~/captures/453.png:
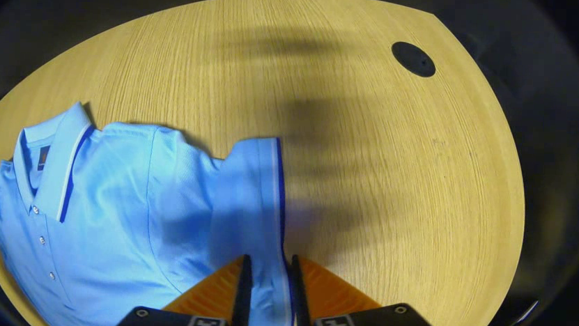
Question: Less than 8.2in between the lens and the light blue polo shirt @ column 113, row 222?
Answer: yes

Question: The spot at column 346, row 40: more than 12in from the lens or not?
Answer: no

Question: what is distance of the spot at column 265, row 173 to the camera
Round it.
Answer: 6in

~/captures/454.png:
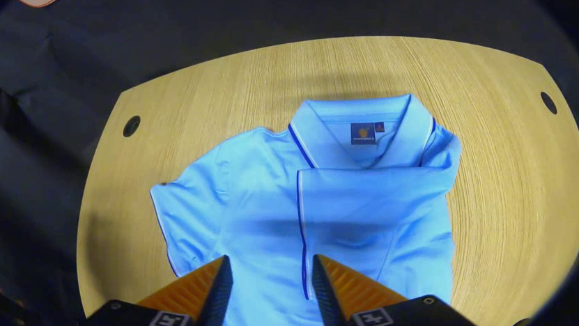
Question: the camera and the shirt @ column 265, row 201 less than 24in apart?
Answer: yes

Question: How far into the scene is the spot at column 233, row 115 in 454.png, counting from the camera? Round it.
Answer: 13in

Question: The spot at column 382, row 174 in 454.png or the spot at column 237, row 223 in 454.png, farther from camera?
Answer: the spot at column 237, row 223 in 454.png

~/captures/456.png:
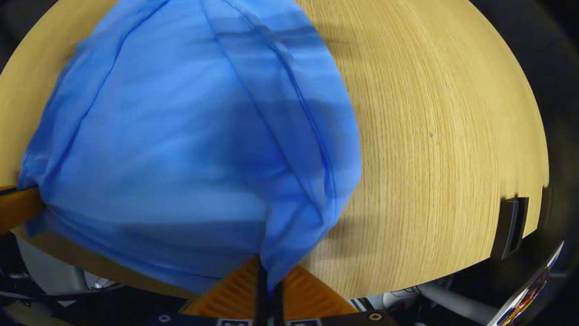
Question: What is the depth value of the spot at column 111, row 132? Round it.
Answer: 5in

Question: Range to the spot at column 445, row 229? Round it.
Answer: 6in

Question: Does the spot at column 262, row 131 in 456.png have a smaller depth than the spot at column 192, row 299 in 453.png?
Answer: no

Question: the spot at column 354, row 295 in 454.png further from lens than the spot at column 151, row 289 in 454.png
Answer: no

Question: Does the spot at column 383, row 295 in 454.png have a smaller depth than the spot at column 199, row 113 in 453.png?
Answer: yes

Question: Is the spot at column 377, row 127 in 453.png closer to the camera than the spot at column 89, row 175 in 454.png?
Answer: yes

